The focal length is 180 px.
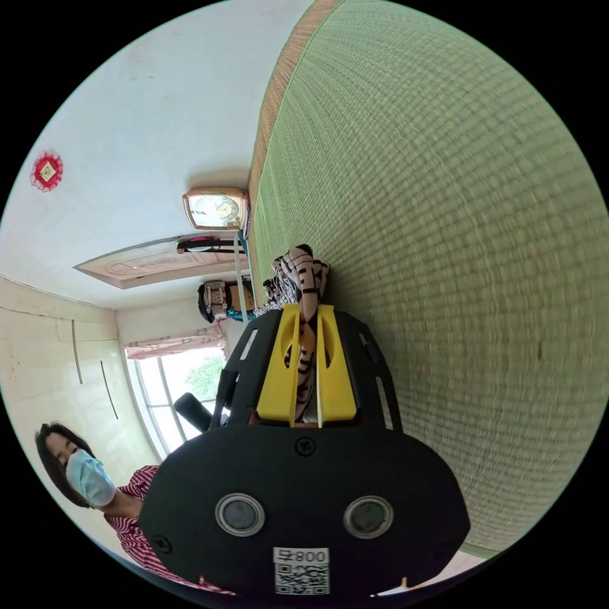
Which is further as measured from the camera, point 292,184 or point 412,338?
point 292,184

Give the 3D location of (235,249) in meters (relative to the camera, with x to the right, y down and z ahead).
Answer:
(-0.549, -0.451, 1.256)

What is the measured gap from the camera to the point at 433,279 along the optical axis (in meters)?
0.101

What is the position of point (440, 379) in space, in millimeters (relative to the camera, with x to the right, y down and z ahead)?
(96, 51, 99)

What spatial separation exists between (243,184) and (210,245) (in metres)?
0.660

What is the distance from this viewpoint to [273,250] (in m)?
0.537

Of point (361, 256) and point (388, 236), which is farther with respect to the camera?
point (361, 256)

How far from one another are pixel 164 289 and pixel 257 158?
8.504ft

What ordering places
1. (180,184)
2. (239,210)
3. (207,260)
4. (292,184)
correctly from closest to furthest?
1. (292,184)
2. (180,184)
3. (239,210)
4. (207,260)

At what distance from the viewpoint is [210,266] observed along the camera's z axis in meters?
2.129

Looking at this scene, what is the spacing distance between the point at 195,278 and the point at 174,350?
1.548 meters

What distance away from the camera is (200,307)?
2.263 m

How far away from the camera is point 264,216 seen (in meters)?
0.569

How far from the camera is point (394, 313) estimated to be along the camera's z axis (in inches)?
5.49

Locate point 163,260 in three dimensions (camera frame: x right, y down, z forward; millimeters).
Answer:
(-1541, -514, 1490)

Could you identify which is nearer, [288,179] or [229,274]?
[288,179]

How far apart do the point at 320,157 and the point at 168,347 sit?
3688 mm

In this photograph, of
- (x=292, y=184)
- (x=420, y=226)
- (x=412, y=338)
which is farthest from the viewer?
(x=292, y=184)

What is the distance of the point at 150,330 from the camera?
8.358 feet

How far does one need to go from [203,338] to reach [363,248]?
132.58 inches

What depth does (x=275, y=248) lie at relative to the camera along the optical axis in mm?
499

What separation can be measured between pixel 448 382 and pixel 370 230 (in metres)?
0.142

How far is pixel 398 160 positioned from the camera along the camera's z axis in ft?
0.313
